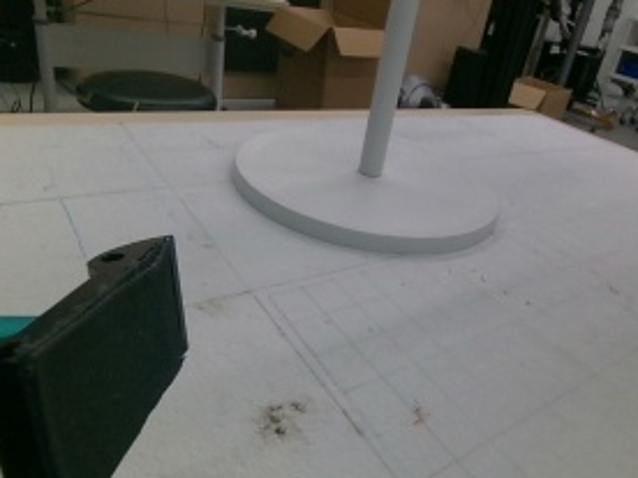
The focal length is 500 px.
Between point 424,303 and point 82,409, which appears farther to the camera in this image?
point 424,303

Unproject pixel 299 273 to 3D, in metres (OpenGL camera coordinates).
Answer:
(-0.010, -0.019, -0.282)

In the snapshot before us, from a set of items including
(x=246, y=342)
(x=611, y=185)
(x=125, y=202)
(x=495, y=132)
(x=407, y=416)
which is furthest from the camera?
(x=495, y=132)

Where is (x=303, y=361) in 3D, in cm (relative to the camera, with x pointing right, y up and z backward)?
(-0.6, -5.4, -22.2)

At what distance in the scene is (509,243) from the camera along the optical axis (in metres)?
0.350

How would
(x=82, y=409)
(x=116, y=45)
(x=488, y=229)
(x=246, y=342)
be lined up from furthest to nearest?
(x=116, y=45) → (x=488, y=229) → (x=246, y=342) → (x=82, y=409)

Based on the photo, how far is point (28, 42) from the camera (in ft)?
8.402

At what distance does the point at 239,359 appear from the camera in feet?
0.721

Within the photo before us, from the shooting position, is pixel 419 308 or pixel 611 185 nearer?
pixel 419 308

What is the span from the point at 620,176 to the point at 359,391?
486 millimetres

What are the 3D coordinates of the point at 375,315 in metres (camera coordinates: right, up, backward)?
(0.030, -0.039, -0.258)

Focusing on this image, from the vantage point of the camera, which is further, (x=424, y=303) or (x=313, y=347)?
(x=424, y=303)

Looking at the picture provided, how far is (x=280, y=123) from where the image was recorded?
1.698 ft

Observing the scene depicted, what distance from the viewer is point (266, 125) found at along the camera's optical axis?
0.499 meters

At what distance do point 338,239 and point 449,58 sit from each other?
11.033 feet

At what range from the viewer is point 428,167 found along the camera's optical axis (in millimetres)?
433

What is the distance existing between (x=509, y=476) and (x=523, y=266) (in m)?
0.171

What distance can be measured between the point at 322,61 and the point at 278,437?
2.378m

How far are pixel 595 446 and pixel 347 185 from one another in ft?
0.764

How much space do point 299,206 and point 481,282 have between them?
12.5cm

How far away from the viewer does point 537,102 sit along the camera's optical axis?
97.33 inches

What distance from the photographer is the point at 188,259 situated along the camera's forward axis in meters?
0.280

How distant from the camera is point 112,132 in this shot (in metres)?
0.425
